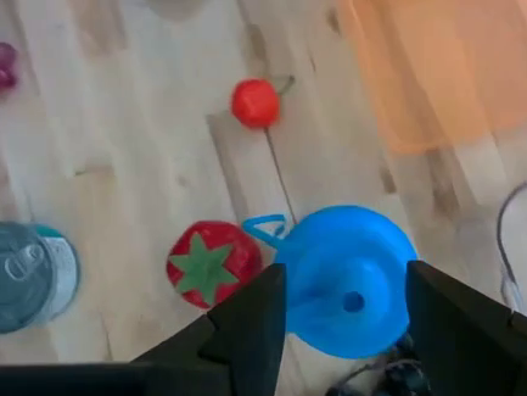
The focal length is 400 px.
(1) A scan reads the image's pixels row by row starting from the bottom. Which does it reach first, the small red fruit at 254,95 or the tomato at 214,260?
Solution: the tomato
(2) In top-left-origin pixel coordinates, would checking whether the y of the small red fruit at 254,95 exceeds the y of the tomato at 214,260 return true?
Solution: no
